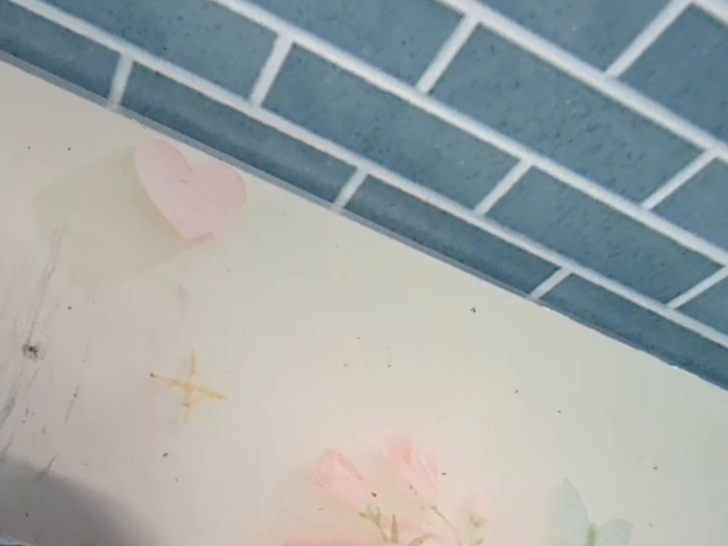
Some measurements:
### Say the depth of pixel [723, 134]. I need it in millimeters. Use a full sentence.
In this image, the depth of pixel [723, 134] is roughly 373 mm.

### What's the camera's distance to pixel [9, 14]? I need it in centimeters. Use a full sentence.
The range from the camera to pixel [9, 14] is 32.4 cm.

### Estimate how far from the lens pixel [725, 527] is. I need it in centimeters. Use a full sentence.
The distance between the lens and pixel [725, 527] is 39.1 cm.

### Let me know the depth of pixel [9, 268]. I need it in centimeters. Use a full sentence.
The camera is separated from pixel [9, 268] by 25.6 cm.

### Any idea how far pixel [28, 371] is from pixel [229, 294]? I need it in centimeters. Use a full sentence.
Between pixel [28, 371] and pixel [229, 294], the distance is 9.1 cm.

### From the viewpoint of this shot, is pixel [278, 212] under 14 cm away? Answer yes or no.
no

